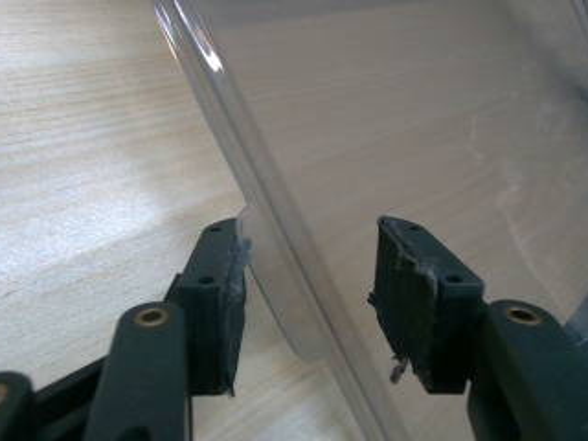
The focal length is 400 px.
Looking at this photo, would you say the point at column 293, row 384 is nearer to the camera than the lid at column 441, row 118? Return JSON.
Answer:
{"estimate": true}
